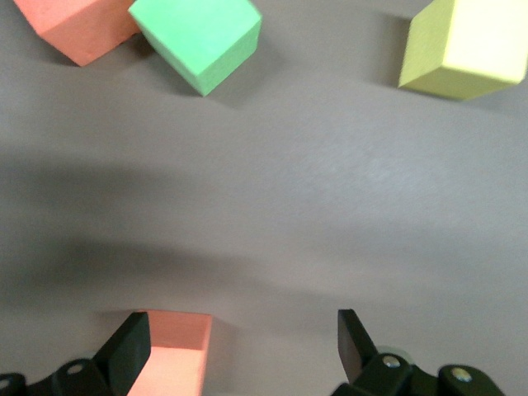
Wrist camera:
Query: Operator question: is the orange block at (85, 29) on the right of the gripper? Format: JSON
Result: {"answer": false}
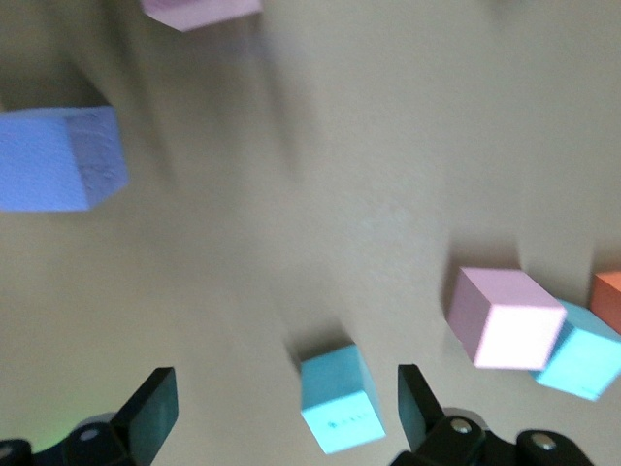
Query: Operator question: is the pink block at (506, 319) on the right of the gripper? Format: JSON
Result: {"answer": true}
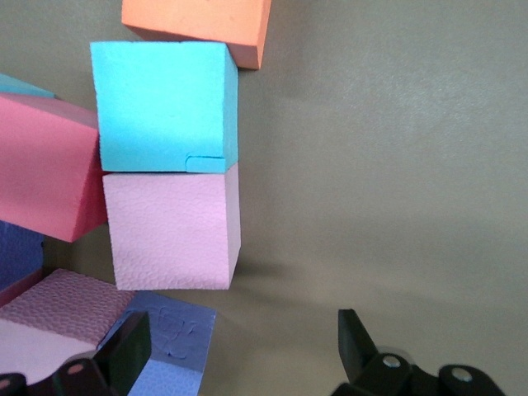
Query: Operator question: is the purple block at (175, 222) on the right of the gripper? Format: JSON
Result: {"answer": false}
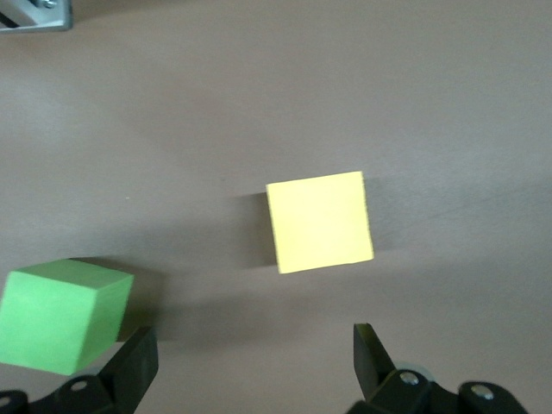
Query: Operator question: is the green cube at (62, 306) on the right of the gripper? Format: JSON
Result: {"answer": false}
